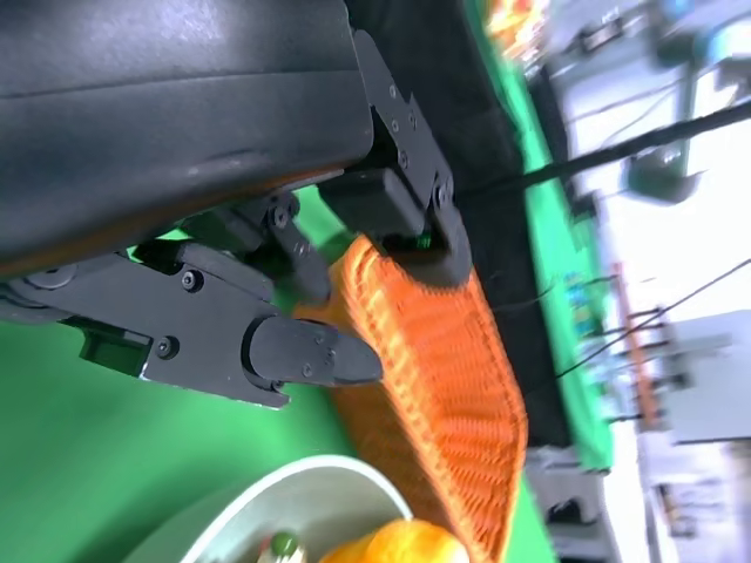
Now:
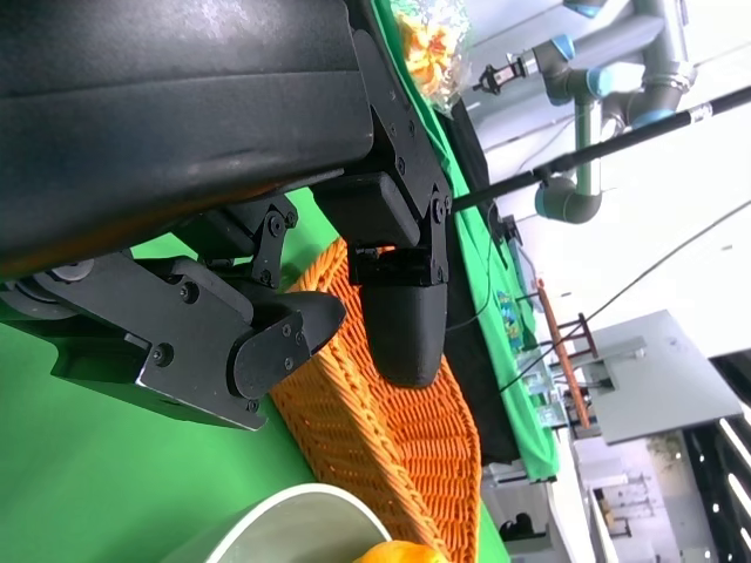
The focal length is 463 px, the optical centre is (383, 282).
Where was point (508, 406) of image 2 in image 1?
[565, 392]
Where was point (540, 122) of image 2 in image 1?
[638, 90]
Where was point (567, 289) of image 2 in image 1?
[651, 274]
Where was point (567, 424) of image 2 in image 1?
[631, 416]
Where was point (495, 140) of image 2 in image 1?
[584, 109]
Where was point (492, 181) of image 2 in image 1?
[573, 154]
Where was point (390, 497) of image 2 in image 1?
[419, 474]
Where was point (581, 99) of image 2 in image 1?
[693, 63]
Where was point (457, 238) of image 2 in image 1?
[524, 216]
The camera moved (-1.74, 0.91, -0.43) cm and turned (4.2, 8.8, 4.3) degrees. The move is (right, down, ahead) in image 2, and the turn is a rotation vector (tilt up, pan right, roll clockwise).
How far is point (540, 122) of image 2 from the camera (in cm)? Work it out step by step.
Match in image 1: (638, 90)
Lens distortion: small
Without the rotation = (638, 90) rotated by (-4.2, -8.8, -4.3) degrees = (534, 125)
Disparity in x = 534 - 540 = -6 px, too small to triangulate
Estimated depth ≈ 168.1 cm
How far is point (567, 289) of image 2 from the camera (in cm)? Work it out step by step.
Match in image 1: (651, 274)
Lens distortion: small
Without the rotation = (651, 274) rotated by (-4.2, -8.8, -4.3) degrees = (563, 291)
Disparity in x = 563 - 567 = -4 px, too small to triangulate
Estimated depth ≈ 197.5 cm
